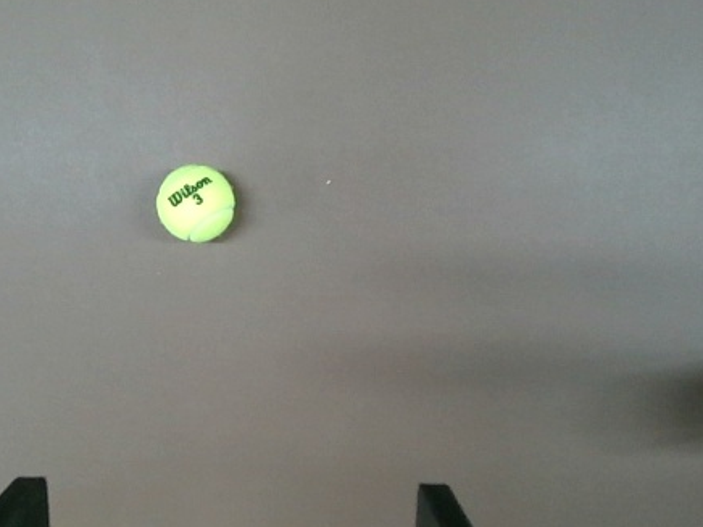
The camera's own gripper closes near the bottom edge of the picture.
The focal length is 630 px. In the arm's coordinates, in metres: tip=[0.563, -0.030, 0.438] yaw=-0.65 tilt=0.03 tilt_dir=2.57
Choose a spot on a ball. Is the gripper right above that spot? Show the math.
Ball: pixel (194, 199)
Going straight down, the gripper lands at: (276, 305)
Error right in the picture ≈ -0.068 m
Error up in the picture ≈ 0.101 m
Picture right, in the arm's axes = (cos(yaw), sin(yaw)) = (cos(-0.65), sin(-0.65)) = (0.796, -0.605)
Picture up, in the arm's axes = (-sin(yaw), cos(yaw)) = (0.605, 0.796)
Move = error right × picture right + error up × picture up = -0.068 × (0.796, -0.605) + 0.101 × (0.605, 0.796) = (0.007, 0.122) m
Goal = tip + move = (0.563, -0.030) + (0.007, 0.122) = (0.570, 0.092) m
Distance to move = √(0.007² + 0.122²) = 0.122 m
Lined up (within 0.02 m)? 0.122 ≥ 0.02, so no
